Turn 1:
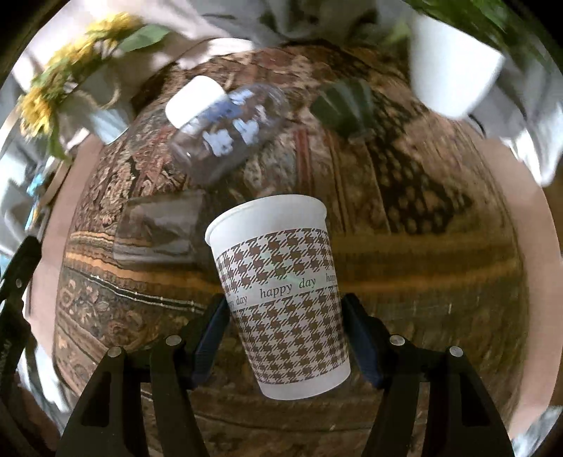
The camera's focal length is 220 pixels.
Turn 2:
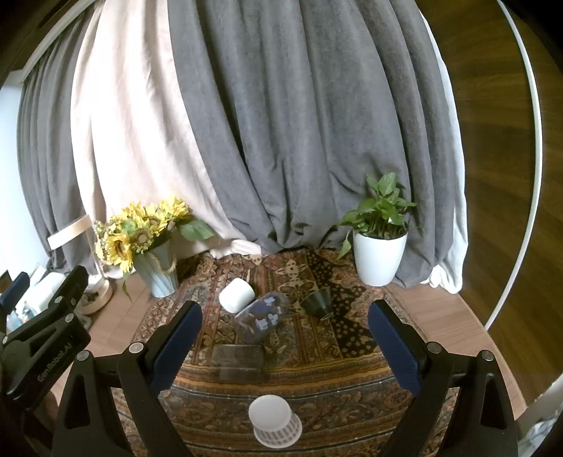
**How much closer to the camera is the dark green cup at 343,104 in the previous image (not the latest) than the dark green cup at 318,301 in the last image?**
26 centimeters

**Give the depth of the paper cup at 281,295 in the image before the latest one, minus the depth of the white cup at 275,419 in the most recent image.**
-10 centimeters

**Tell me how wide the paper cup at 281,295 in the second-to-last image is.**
5 centimeters

